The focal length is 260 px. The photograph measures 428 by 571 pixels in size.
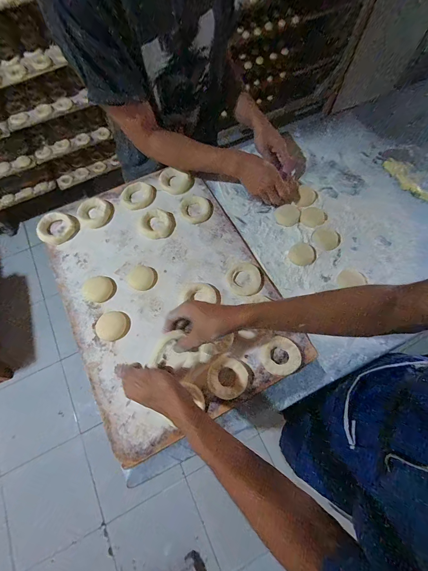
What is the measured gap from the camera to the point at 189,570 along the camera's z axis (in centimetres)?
105.3

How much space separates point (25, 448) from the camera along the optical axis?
1.31 meters

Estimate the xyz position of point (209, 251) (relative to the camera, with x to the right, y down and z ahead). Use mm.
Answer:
(-11, -80, 599)

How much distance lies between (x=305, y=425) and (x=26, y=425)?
1.50 meters

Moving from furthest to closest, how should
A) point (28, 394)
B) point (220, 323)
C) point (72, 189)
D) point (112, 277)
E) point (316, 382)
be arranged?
point (72, 189)
point (28, 394)
point (112, 277)
point (316, 382)
point (220, 323)

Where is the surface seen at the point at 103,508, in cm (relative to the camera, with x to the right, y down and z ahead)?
(-50.3, 101.0, 115.9)

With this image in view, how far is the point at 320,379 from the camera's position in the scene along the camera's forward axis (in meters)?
0.50

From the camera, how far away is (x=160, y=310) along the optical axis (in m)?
0.55

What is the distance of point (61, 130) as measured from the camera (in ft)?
4.57

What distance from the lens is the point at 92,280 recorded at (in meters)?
0.57

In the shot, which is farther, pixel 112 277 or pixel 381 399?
pixel 112 277

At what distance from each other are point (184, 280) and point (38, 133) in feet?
4.71

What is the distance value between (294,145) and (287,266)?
0.38m

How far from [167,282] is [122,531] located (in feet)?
4.11

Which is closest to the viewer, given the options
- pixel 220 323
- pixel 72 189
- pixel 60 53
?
pixel 220 323

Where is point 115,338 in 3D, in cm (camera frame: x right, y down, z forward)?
(-20.5, 11.0, 53.2)

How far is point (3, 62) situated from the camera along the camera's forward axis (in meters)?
1.12

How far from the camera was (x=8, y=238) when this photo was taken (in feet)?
5.49

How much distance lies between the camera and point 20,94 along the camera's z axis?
1.26 m

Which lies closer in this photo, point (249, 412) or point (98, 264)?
point (249, 412)

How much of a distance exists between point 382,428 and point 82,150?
1875 mm

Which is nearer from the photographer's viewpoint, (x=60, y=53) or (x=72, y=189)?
(x=60, y=53)

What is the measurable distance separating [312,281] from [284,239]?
122 mm
